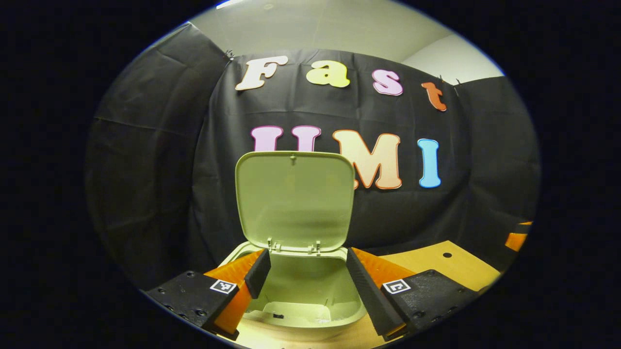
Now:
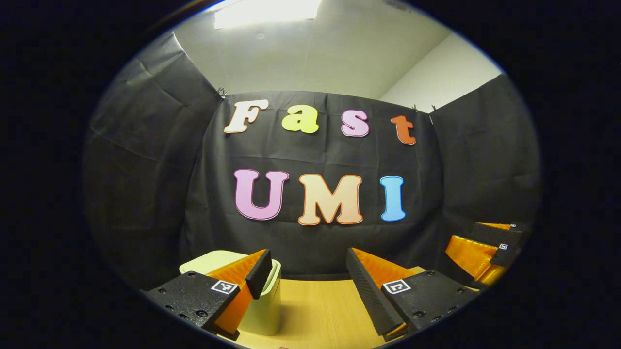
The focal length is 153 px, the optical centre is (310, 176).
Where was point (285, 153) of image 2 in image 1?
[314, 107]
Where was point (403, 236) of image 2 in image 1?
[437, 206]
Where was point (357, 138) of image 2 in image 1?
[391, 97]
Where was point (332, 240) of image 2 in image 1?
[370, 209]
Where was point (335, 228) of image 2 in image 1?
[373, 193]
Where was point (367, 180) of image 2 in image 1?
[405, 140]
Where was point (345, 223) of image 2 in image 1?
[384, 187]
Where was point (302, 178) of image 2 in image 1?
[336, 134]
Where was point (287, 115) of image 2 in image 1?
[312, 69]
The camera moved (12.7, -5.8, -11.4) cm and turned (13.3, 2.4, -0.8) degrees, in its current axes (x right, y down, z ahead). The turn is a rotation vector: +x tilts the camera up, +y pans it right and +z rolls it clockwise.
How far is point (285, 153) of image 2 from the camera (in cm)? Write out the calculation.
Same point in image 1: (314, 107)
Lens distortion: too large to triangulate
Depth by eye: about 79.8 cm
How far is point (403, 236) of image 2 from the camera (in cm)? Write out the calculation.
Same point in image 1: (437, 206)
Lens distortion: too large to triangulate
Depth by eye: about 68.5 cm
